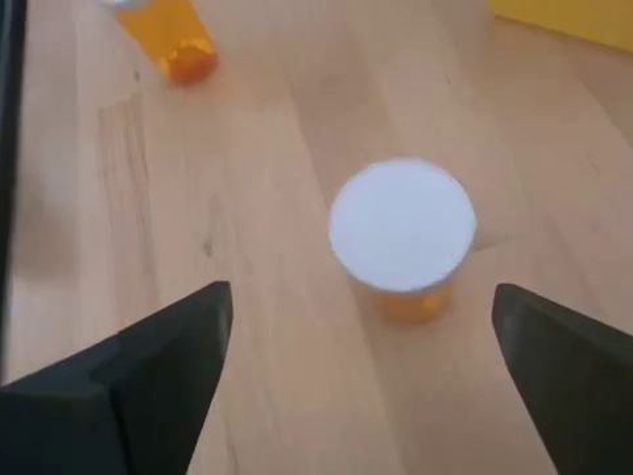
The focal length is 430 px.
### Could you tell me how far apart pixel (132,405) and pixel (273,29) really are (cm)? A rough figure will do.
27

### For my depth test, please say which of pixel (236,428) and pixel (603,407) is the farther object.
pixel (236,428)

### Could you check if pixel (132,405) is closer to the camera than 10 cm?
Yes

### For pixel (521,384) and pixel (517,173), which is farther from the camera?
pixel (517,173)

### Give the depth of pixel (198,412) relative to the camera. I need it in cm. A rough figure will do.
9

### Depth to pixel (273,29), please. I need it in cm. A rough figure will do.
28

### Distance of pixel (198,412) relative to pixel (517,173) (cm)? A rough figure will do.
18

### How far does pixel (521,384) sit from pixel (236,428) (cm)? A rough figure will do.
14

